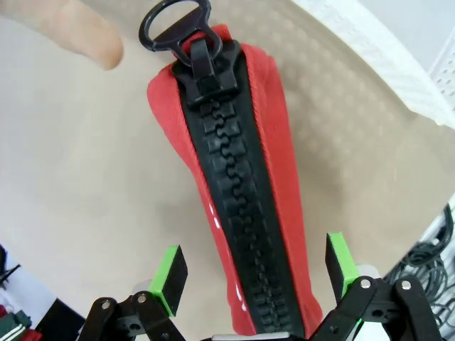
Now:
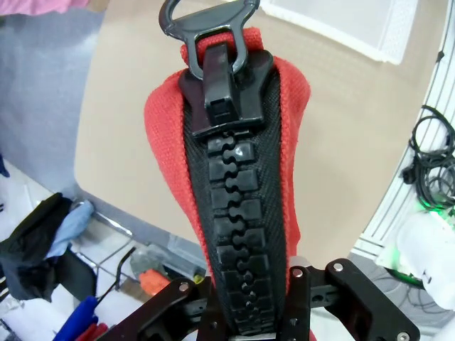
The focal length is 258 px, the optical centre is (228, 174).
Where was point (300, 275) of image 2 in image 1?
on the gripper
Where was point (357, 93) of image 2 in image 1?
[356, 159]
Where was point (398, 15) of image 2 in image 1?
out of view
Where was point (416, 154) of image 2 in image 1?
hidden
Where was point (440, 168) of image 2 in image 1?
[419, 268]
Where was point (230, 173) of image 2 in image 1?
moved
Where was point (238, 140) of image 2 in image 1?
moved
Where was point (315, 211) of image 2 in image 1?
[224, 317]
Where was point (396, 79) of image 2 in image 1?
[428, 152]
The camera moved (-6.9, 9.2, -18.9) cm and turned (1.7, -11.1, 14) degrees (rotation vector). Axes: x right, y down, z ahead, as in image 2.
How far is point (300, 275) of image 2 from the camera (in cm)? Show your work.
Same point in image 1: it moves with the camera, so can't triangulate
Depth ≈ 10.4 cm
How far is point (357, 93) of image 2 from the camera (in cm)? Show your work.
Same point in image 1: (356, 159)
Lens distortion: too large to triangulate
Depth ≈ 36.0 cm
